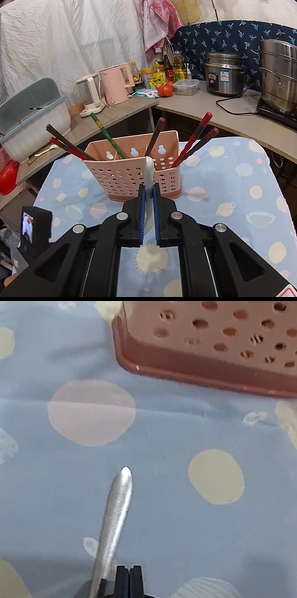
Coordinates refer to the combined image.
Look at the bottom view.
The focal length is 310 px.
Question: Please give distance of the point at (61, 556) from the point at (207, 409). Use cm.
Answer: 12 cm

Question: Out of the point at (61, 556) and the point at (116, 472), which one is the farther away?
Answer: the point at (116, 472)

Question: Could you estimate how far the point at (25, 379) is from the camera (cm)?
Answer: 17 cm

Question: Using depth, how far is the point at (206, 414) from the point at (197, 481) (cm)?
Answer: 5 cm

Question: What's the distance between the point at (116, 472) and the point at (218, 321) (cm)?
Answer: 10 cm

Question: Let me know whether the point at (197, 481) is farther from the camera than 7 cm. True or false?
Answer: true

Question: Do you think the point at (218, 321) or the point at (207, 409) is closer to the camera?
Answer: the point at (218, 321)

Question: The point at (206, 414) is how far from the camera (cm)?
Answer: 19 cm

